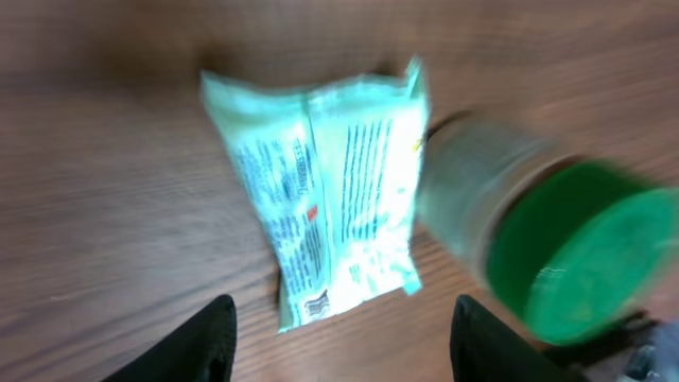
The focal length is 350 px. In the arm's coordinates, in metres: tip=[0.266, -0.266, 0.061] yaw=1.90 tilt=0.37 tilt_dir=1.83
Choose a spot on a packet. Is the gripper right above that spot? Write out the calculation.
Packet: at (324, 142)
Where the gripper would land: (296, 230)
Gap right in the image ≈ 0.012 m
Gap up in the image ≈ 0.034 m
Image right, in the arm's axes = (cos(yaw), sin(yaw)) = (cos(1.90), sin(1.90)) = (-0.323, 0.946)
Image up, in the arm's axes = (-sin(yaw), cos(yaw)) = (-0.946, -0.323)
Move = gap right · image right + gap up · image up = 0.012 · (-0.323, 0.946) + 0.034 · (-0.946, -0.323) = (-0.036, 0.000) m
Target = tip + move = (0.266, -0.266) + (-0.036, 0.000) = (0.230, -0.266) m
Length of the move = √((-0.036)² + 0.000²) = 0.036 m
Lined up (within 0.02 m)? 0.036 ≥ 0.02, so no
